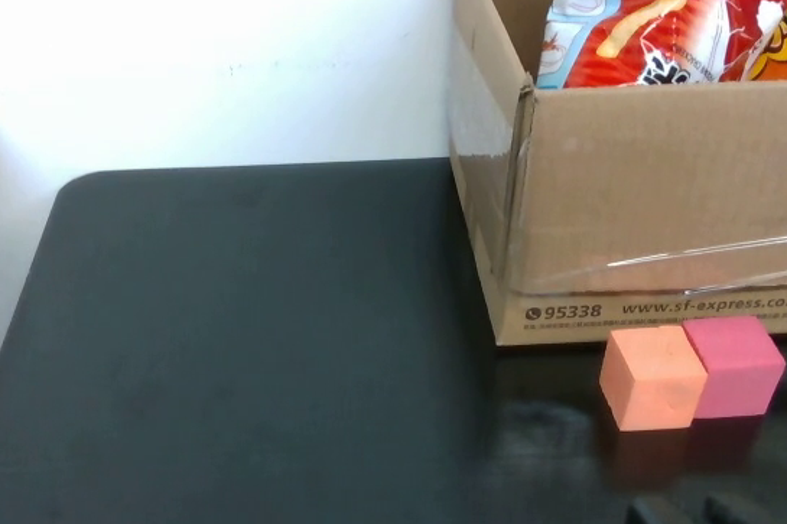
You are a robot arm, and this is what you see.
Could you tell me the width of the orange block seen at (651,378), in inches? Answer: 2.1
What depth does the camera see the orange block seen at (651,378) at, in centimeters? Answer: 41.2
